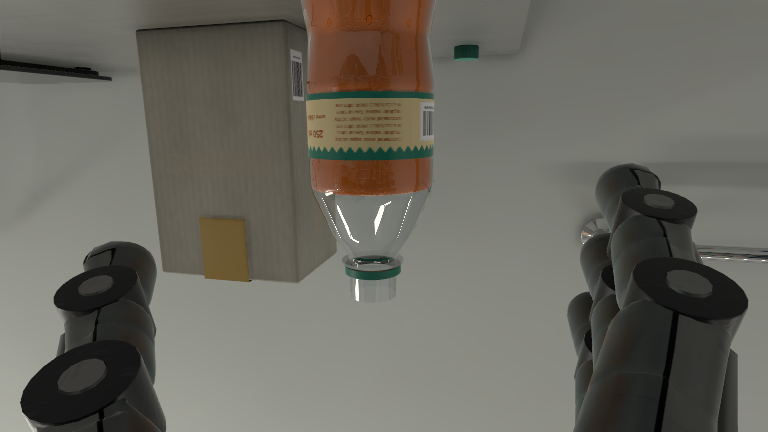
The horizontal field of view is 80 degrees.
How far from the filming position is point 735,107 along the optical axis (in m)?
0.542

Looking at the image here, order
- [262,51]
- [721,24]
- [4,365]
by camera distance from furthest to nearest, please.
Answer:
1. [4,365]
2. [721,24]
3. [262,51]

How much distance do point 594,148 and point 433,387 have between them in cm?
42.3

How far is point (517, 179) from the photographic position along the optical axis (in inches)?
24.41

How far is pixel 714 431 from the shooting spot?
1.96 inches

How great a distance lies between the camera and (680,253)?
0.256ft

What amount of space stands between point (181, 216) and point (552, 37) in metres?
0.484

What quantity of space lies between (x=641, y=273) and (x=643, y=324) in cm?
1.1

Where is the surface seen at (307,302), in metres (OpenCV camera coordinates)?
(-0.124, 0.140, 0.739)

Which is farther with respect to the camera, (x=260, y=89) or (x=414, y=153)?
(x=260, y=89)

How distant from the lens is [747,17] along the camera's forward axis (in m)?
0.522

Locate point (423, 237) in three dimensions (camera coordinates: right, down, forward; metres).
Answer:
(0.058, 0.031, 0.669)

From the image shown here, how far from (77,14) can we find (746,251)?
0.683 metres

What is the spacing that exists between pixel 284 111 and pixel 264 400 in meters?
0.594

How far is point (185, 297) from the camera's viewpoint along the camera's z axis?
79.8cm

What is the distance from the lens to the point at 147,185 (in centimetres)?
77.1

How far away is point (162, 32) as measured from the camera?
1.326 ft

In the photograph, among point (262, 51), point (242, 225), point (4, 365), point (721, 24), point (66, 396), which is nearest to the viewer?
point (66, 396)

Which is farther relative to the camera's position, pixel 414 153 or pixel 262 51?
pixel 262 51

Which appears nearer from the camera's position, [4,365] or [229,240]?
[229,240]

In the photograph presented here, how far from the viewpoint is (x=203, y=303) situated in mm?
791

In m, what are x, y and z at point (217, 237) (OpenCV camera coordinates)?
(-0.157, 0.020, 0.431)

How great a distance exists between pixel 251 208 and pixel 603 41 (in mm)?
465
